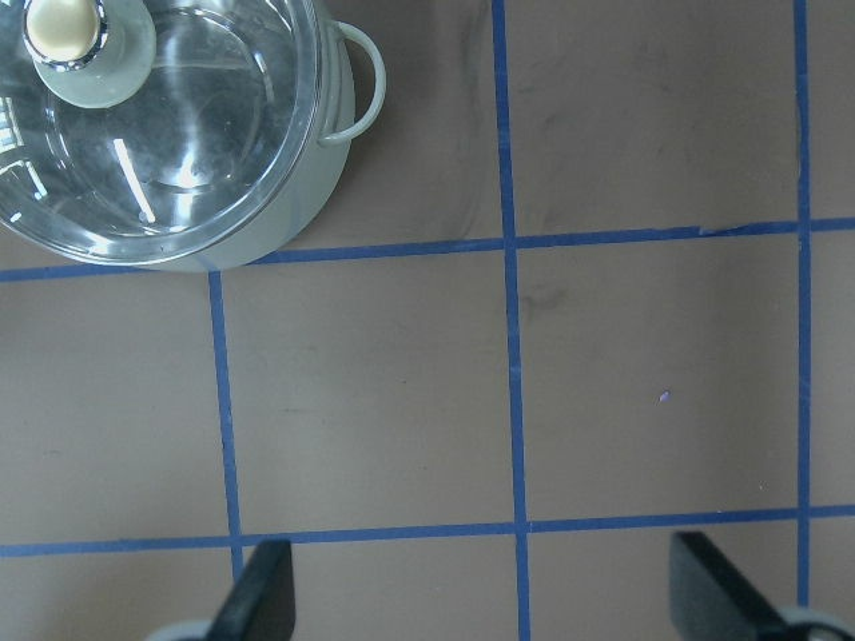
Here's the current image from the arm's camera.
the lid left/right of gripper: left
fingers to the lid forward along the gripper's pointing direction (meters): 0.280
